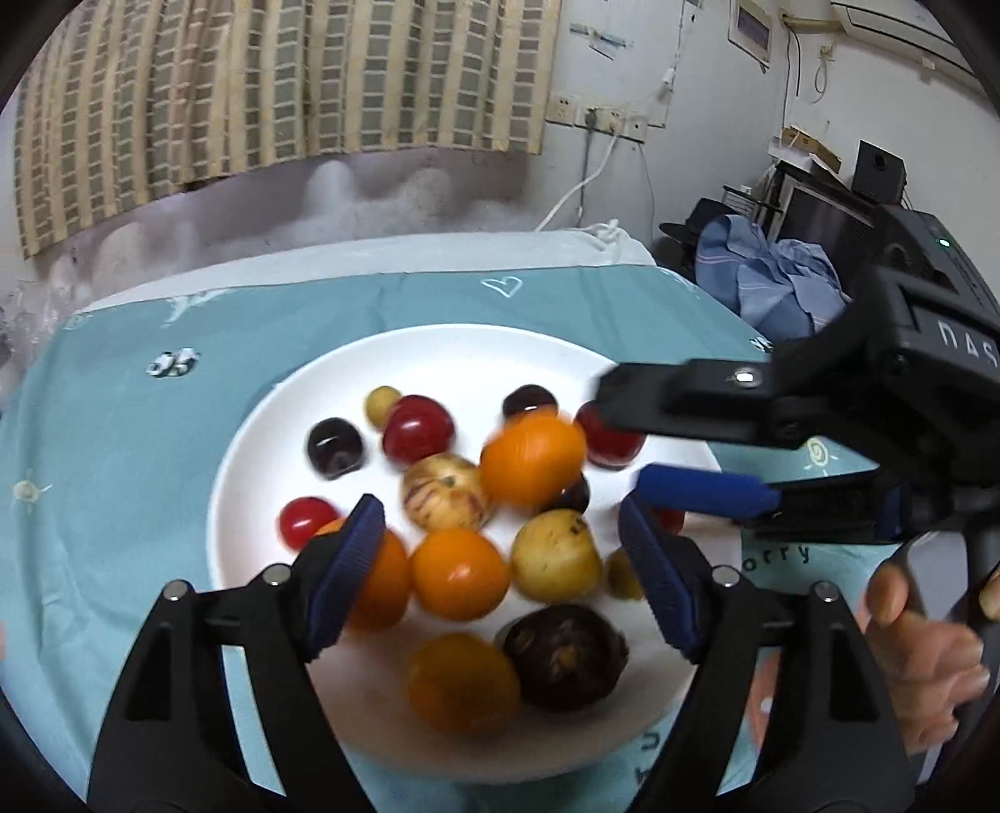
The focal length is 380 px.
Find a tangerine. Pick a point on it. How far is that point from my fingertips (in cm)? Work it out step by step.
Where the fingertips would meet: at (498, 496), depth ≈ 13.1 cm
Tangerine: at (533, 460), depth ≈ 14.9 cm
Ahead = object depth - fingertip depth = 14.9 - 13.1 = 1.8 cm
Right of the fingertips ≈ 1.3 cm
Down from the fingertips ≈ -1.0 cm
Total distance = √(ahead² + right² + down²) = √(1.8² + 1.3² + (-1.0)²) = 2.4 cm
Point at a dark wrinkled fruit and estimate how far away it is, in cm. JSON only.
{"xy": [566, 657], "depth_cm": 10.9}
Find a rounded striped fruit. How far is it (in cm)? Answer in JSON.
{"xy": [445, 493], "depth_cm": 15.4}
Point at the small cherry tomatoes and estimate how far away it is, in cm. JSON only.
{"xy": [307, 521], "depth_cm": 14.1}
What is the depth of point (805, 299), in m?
0.705
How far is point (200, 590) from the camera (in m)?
0.125
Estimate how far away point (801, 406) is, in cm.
6.3
